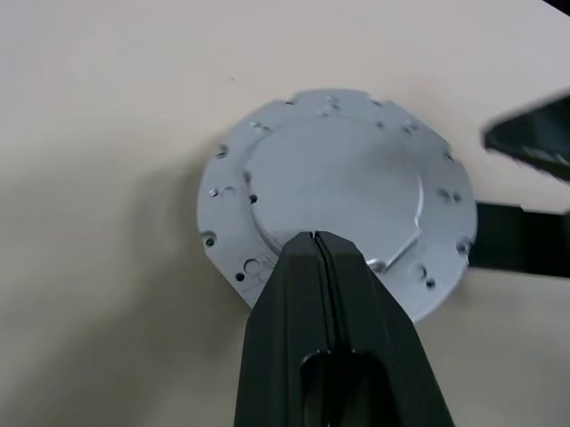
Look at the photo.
Q1. Determine whether the silvery lid @ (329,179) is positioned at a distance of less than 70 millimeters from the camera.
1. No
2. Yes
A1. 1

Q2. distance from camera to the point at (260,237)?
1. 211 millimeters
2. 57 millimeters
3. 110 millimeters
A2. 3

Q3. Please give distance of the point at (385,210) from the silvery lid @ (329,179).
1. 37 millimeters
2. 21 millimeters
A3. 2

Q4. At what distance from the camera does the point at (21,406) appear?
1. 57 millimeters
2. 98 millimeters
A4. 2

Q5. Distance of the point at (120,314) from the lens?
1. 114 millimeters
2. 248 millimeters
3. 540 millimeters
4. 1175 millimeters
A5. 1

